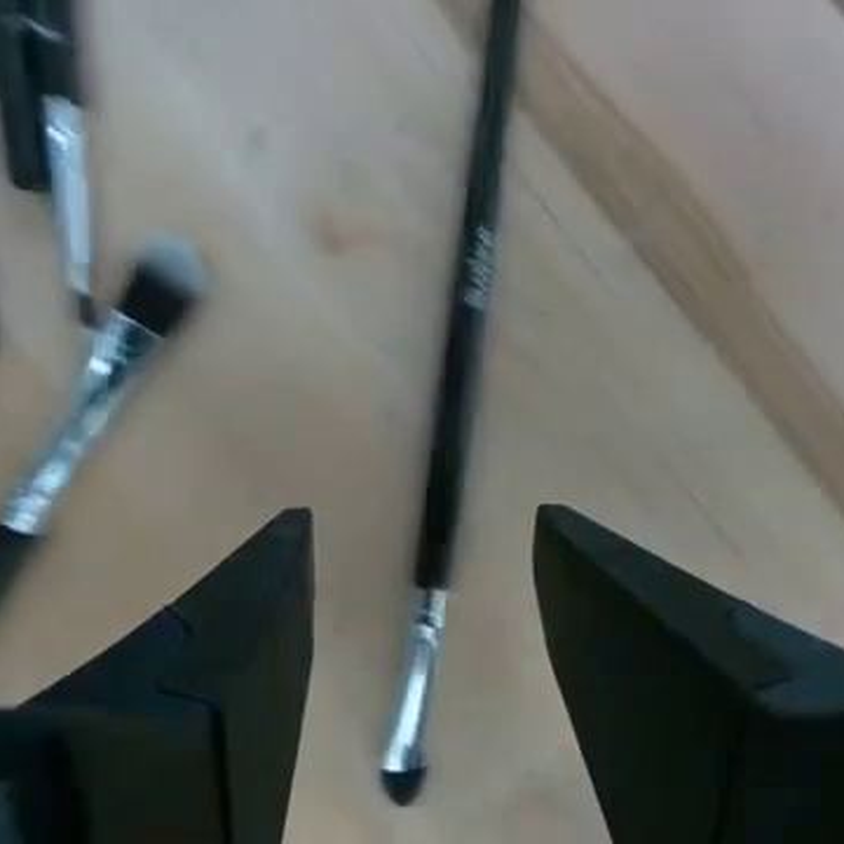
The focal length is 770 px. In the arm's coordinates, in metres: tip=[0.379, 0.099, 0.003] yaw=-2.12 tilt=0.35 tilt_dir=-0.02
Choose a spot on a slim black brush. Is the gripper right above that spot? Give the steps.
Slim black brush: at (458, 352)
Spot straight below the gripper: (448, 530)
Offset right in the picture ~ 0.001 m
Offset up in the picture ~ 0.029 m
Picture right, in the arm's axes = (cos(yaw), sin(yaw)) = (cos(-2.12), sin(-2.12)) = (-0.522, -0.853)
Picture up, in the arm's axes = (-sin(yaw), cos(yaw)) = (0.853, -0.522)
Move = offset right * picture right + offset up * picture up = 0.001 * (-0.522, -0.853) + 0.029 * (0.853, -0.522) = (0.024, -0.016) m
Target = tip + move = (0.379, 0.099) + (0.024, -0.016) = (0.403, 0.083) m
Distance to move = sqrt(0.024**2 + (-0.016)**2) = 0.029 m
Lined up (within 0.02 m)? 0.029 >= 0.02, so no
